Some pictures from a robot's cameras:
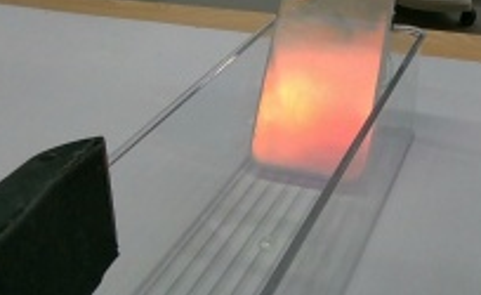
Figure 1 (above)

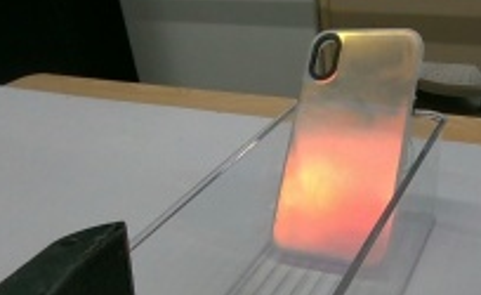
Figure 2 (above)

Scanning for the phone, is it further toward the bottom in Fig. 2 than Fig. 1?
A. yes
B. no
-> A. yes
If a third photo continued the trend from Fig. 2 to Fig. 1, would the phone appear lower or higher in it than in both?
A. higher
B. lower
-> A. higher
